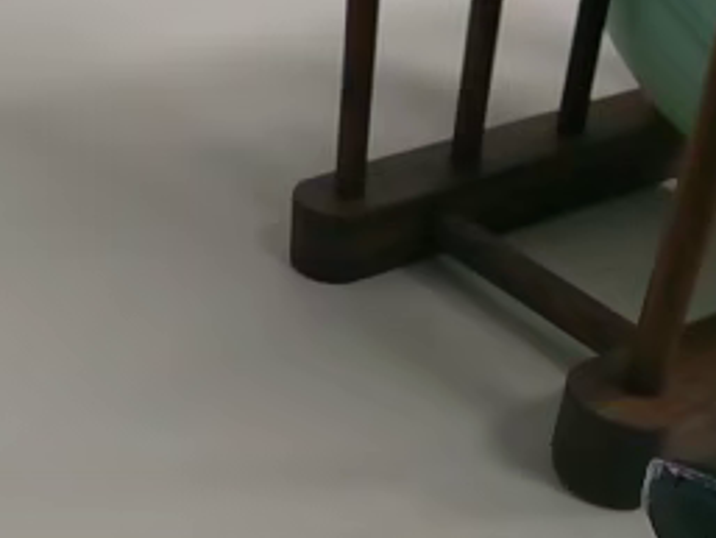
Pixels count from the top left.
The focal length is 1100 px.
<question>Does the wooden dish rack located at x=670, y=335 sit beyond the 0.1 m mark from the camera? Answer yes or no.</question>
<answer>Yes.</answer>
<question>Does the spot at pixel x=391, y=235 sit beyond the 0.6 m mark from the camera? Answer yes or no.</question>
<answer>No.</answer>
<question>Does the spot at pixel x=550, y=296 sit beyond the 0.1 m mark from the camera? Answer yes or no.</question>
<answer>Yes.</answer>
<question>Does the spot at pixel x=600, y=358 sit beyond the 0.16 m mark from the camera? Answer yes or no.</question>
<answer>Yes.</answer>
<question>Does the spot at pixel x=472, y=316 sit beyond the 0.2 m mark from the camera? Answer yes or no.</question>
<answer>Yes.</answer>
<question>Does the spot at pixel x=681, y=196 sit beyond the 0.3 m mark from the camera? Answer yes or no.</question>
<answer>No.</answer>
